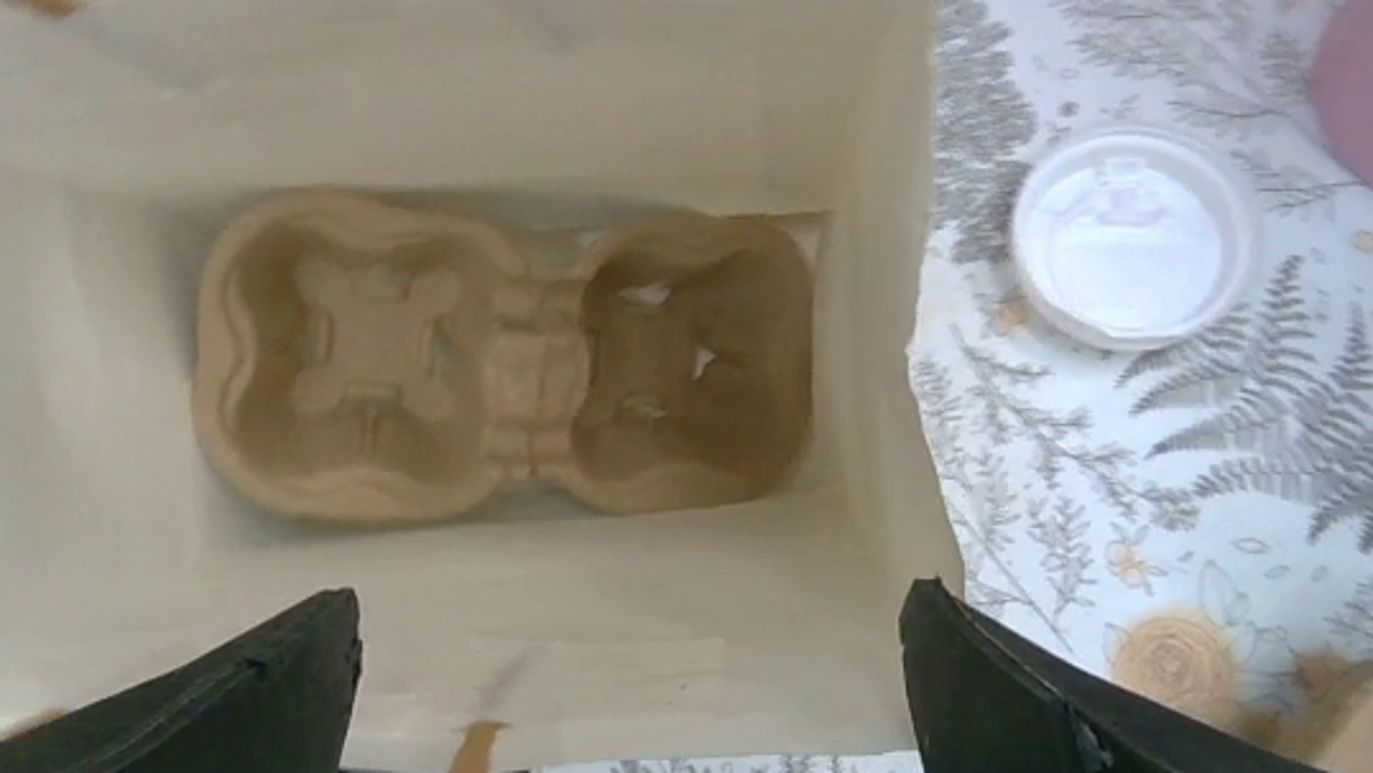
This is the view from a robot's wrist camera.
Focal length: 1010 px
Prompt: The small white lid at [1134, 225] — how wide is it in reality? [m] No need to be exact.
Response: 0.09 m.

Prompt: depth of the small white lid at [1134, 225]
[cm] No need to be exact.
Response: 40 cm.

